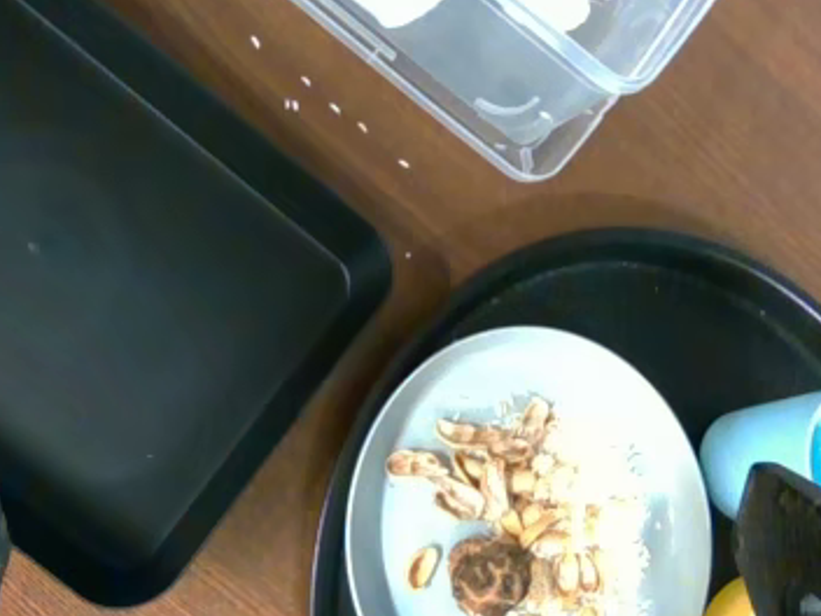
Q: What is the forward (approach-axis) distance from the jaw tips to the bowl @ (511,365), in m?
A: 0.236 m
Q: Sideways distance, fingertips to the bowl @ (511,365), in m?
A: right by 0.066 m
